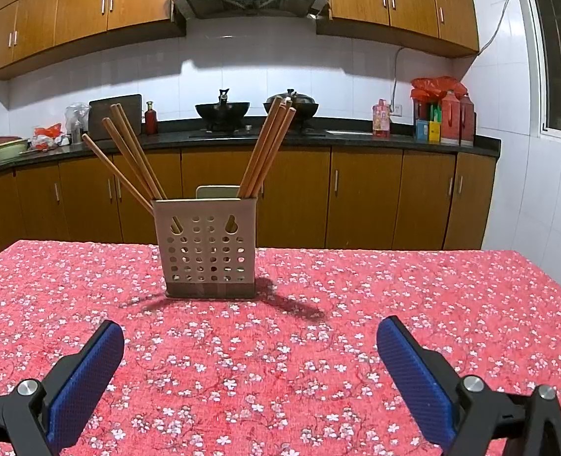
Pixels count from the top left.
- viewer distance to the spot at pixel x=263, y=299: 0.417 metres
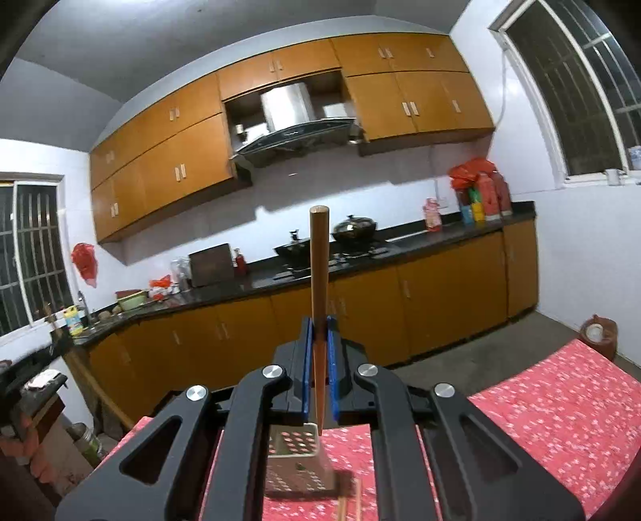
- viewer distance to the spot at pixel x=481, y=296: 1.374 metres
